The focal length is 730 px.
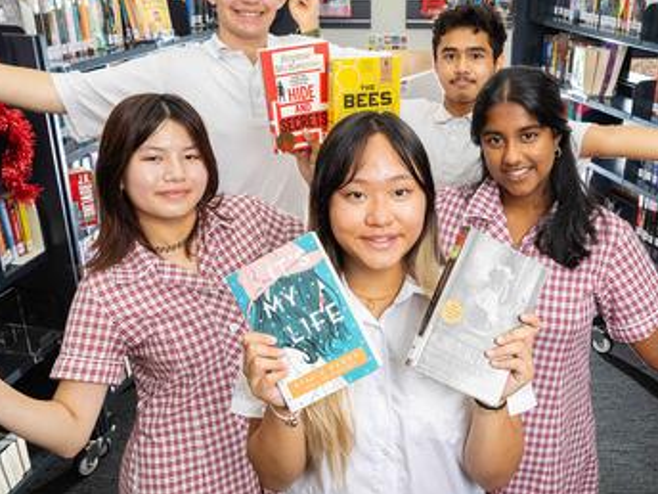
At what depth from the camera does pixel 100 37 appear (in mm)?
3637

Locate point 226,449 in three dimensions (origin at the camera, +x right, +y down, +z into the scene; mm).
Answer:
(-226, 449, 1640)

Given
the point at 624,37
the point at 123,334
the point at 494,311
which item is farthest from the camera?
the point at 624,37

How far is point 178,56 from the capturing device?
2345 mm

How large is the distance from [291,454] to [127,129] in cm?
76

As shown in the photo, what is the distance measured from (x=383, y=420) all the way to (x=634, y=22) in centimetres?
334

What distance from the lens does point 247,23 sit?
226 cm

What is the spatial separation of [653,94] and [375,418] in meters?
3.16

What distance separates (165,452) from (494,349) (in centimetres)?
81

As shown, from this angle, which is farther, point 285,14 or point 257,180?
point 285,14

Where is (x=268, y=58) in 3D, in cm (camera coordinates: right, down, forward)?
(-14, -45, 173)

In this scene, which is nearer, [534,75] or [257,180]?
[534,75]

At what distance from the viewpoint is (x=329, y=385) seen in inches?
45.5

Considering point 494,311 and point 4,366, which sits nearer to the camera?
point 494,311

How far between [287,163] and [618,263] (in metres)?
1.14

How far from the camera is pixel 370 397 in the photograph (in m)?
1.26

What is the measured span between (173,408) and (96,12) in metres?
2.62

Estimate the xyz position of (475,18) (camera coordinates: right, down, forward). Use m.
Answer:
(0.52, -0.82, 2.56)

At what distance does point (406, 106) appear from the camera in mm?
2687

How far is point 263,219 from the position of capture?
5.76ft

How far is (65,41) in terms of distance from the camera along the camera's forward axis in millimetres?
3399

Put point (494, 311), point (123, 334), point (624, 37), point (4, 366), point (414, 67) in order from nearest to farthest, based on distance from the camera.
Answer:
1. point (494, 311)
2. point (123, 334)
3. point (4, 366)
4. point (624, 37)
5. point (414, 67)

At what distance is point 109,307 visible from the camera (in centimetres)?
150
